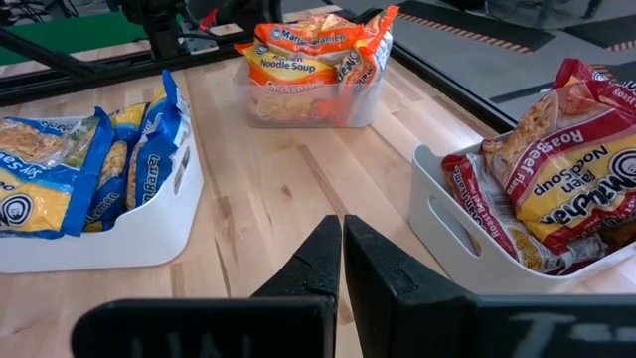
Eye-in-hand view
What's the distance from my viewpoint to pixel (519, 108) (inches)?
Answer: roughly 74.2 inches
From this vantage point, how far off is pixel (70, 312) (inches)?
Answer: roughly 10.4 inches
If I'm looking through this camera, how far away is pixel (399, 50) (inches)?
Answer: roughly 21.9 inches
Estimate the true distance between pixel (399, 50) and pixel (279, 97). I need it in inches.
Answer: roughly 10.6 inches
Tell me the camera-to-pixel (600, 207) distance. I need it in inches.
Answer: roughly 9.0 inches
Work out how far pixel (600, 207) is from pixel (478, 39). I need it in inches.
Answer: roughly 114.0 inches
